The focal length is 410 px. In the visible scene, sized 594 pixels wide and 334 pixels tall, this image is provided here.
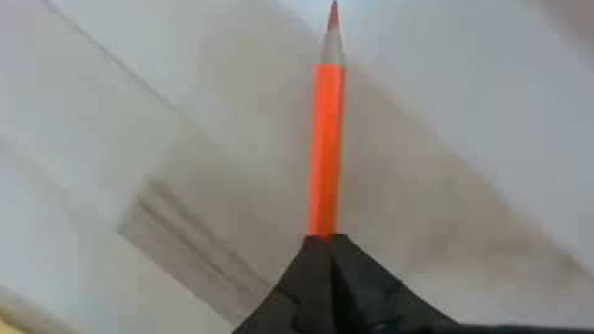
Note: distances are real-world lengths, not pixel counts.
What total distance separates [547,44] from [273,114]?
0.258ft

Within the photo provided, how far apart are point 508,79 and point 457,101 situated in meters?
0.015

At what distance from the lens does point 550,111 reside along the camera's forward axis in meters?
0.118

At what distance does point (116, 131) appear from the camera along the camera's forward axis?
123mm

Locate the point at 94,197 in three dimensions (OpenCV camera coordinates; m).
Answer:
(-0.064, 0.010, 0.125)

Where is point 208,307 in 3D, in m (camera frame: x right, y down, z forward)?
(-0.029, 0.046, 0.129)

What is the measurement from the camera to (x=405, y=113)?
11.9 cm

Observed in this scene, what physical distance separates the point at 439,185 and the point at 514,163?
2.2cm

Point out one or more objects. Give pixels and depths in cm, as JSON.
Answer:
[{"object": "orange pencil", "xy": [327, 141], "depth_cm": 11.9}]

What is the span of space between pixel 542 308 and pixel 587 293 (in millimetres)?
14

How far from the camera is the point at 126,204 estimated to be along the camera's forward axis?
0.412ft

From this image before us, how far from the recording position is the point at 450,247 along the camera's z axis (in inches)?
4.89

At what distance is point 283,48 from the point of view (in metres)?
0.118

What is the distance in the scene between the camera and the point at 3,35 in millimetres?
120

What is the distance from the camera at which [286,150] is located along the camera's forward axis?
0.399 ft
